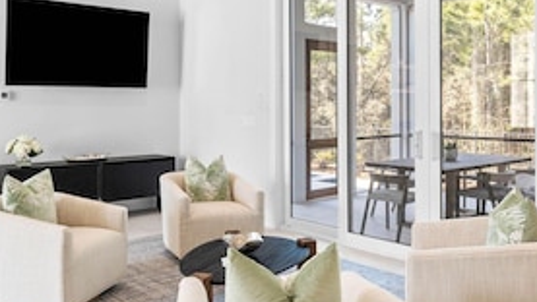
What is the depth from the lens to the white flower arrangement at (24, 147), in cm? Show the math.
Opposite edges: (5, 149), (44, 149)
Physical size across the line of sight ≈ 37.1 cm
Size in pixels = 44 - 5 = 39 px
Focal length ≈ 560 px
Depth = focal length · physical size / size in pixels = 560 · 37.1 / 39 = 532.7 cm
